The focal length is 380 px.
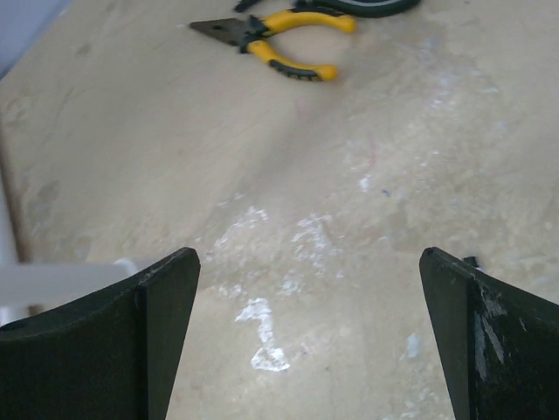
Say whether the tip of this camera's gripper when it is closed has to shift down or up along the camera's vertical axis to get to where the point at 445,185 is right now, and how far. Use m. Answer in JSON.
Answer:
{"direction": "up", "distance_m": 0.045}

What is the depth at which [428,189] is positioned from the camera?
0.834ft

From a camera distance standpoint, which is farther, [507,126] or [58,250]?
[58,250]

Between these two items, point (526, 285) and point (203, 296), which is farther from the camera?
point (203, 296)

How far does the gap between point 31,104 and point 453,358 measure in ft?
1.734

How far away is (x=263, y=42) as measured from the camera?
0.314 m

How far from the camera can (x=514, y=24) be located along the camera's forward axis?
0.238 metres

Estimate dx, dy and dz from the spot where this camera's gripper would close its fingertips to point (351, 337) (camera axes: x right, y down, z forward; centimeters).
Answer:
(4.0, 6.3, 12.1)

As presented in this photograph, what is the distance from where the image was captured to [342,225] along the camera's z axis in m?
0.280

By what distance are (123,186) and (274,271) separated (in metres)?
0.188

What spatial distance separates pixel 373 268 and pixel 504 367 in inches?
7.35

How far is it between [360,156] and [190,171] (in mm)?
158

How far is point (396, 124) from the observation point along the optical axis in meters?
0.269

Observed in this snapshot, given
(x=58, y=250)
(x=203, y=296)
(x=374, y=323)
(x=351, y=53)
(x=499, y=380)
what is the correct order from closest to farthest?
(x=499, y=380) → (x=374, y=323) → (x=351, y=53) → (x=203, y=296) → (x=58, y=250)

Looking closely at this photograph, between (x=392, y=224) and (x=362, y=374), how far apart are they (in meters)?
0.109

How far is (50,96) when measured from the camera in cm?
46.0

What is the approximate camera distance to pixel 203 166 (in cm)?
34.6

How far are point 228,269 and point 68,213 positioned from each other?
0.697ft

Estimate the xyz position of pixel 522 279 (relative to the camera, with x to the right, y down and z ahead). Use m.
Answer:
(0.152, 0.043, 0.222)

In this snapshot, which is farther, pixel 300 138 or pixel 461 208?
pixel 300 138

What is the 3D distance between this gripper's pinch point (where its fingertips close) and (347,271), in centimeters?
13.4

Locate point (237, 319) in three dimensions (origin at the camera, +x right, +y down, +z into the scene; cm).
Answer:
(-3.4, 9.0, 31.4)

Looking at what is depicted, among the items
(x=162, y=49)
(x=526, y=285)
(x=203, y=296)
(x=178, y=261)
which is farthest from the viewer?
(x=162, y=49)

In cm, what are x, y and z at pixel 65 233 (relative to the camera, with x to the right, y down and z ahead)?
(-22.7, 2.5, 42.3)

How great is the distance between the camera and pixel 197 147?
351 millimetres

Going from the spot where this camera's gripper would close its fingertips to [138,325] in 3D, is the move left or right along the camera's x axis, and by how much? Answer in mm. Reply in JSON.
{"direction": "left", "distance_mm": 48}

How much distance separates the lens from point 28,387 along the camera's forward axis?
0.211ft
